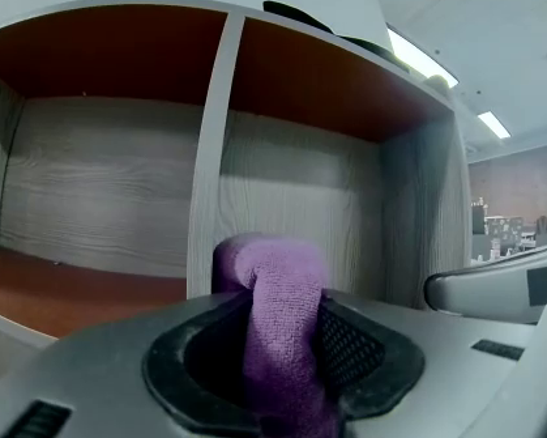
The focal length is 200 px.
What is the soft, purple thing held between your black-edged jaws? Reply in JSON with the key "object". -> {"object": "towel"}
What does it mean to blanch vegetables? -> Boil briefly, then cool in ice water
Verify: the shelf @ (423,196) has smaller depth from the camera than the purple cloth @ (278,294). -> Nope.
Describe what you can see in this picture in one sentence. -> A gripper holds a purple towel in front of an empty shelving unit with grey wood-grain backs and reddish-brown surfaces, with a bright room visible off to the right.
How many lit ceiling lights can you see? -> Two lights
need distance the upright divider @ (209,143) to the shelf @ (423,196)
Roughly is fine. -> Around 26 centimeters.
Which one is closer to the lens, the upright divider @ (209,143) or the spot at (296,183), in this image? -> The upright divider @ (209,143).
